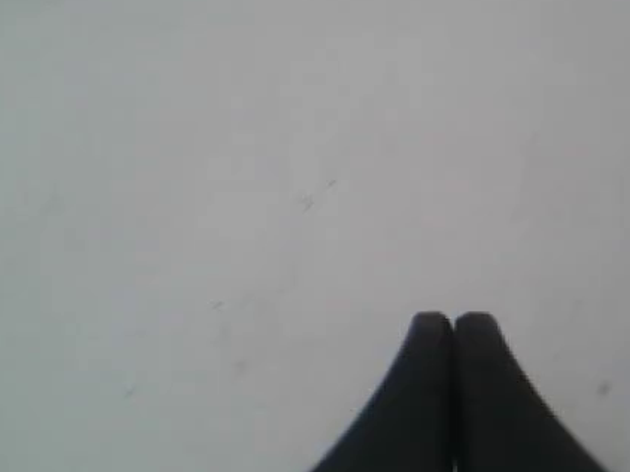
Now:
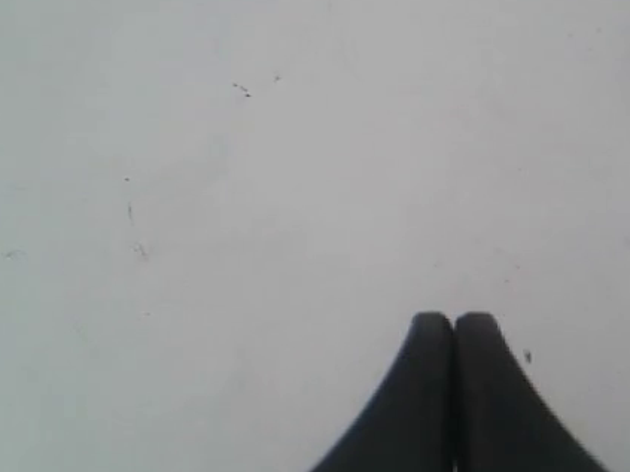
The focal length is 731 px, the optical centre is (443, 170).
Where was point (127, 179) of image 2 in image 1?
[226, 303]
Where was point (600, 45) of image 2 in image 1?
[624, 66]
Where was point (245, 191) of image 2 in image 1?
[327, 287]
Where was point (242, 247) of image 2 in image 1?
[336, 338]
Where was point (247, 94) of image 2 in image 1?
[312, 202]
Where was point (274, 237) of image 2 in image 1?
[362, 322]
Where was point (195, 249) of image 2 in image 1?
[296, 350]
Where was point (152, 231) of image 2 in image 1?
[256, 343]
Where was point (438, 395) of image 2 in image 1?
on the gripper
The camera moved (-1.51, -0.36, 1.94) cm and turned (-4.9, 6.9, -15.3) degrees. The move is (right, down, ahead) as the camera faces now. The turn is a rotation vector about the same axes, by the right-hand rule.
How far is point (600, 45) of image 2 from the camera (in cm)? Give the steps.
Match in image 1: (624, 66)
Lens distortion: small
Without the rotation = (624, 66) rotated by (4.9, -6.9, 15.3) degrees = (564, 45)
Parallax in x = 564 - 600 = -36 px
Pixels from centre = 564 - 443 = 121 px
Depth = (focal length * move right - pixels from centre * move ahead) / parallax = (731 * (-1.51) - 121 * 1.94) / (-36) = (-1103.81 - 234.74) / (-36) = -1338.55 / (-36) = 37.2 cm
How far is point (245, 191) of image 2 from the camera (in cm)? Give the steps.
Match in image 1: (327, 287)
Lens distortion: small
Without the rotation = (327, 287) rotated by (4.9, -6.9, 15.3) degrees = (218, 180)
Parallax in x = 218 - 245 = -27 px
Pixels from centre = 218 - 443 = -225 px
Depth = (focal length * move right - pixels from centre * move ahead) / parallax = (731 * (-1.51) - (-225) * 1.94) / (-27) = (-1103.81 - (-436.5)) / (-27) = -667.31 / (-27) = 24.7 cm
